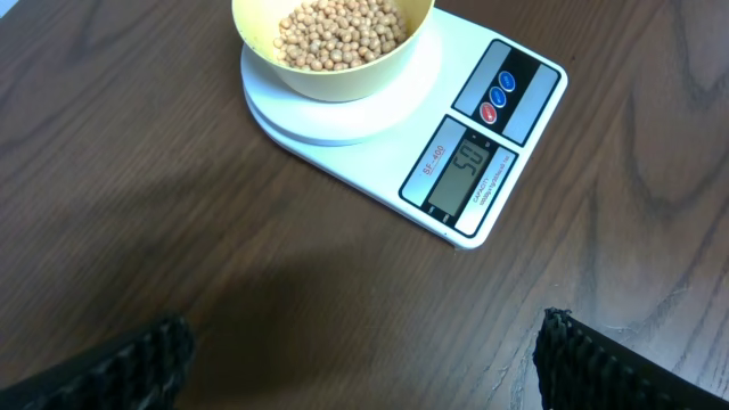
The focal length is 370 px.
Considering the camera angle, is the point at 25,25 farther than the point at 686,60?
Yes

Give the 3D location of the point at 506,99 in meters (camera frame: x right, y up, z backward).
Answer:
(0.097, 0.073, -0.255)

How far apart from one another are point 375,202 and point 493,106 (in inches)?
4.12

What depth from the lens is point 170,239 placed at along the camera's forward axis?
26.2 cm

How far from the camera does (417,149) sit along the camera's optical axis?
0.25 meters

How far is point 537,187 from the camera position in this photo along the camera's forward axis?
9.87 inches

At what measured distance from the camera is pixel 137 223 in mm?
268

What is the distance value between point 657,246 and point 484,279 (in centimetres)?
11.1

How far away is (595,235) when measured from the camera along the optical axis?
0.24m

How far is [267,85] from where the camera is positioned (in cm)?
25.2

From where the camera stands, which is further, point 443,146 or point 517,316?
point 443,146

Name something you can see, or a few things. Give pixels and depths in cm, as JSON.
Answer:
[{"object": "bowl", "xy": [330, 83], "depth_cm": 21.0}]

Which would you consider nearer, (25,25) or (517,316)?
(517,316)

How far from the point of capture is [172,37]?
32.4 centimetres

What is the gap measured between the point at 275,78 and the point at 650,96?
0.882 ft

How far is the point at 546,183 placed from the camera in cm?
25.1

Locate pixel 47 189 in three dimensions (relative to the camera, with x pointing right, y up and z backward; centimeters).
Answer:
(-24.8, 1.3, -28.4)

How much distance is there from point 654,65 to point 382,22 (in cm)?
20.7
